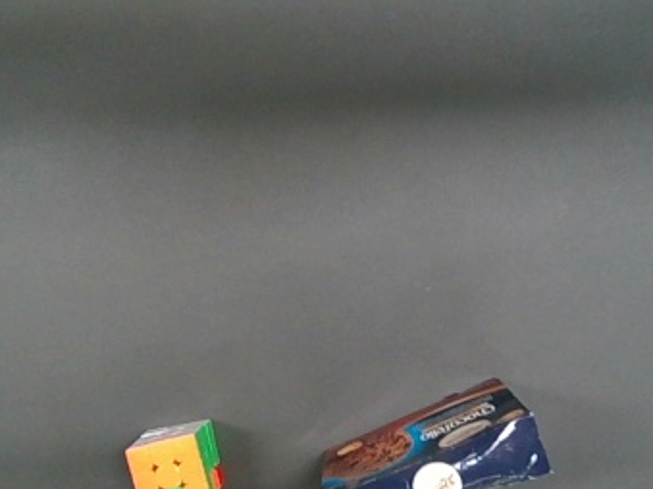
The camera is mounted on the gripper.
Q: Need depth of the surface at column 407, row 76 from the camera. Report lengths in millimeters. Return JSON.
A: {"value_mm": 616}
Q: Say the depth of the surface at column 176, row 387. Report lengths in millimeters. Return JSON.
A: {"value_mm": 617}
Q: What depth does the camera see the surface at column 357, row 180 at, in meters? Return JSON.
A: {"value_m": 0.617}
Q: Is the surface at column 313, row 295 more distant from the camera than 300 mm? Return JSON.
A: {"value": true}
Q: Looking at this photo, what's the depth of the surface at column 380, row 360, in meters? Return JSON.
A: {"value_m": 0.616}
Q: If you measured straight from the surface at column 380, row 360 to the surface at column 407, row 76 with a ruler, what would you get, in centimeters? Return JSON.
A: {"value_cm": 23.0}
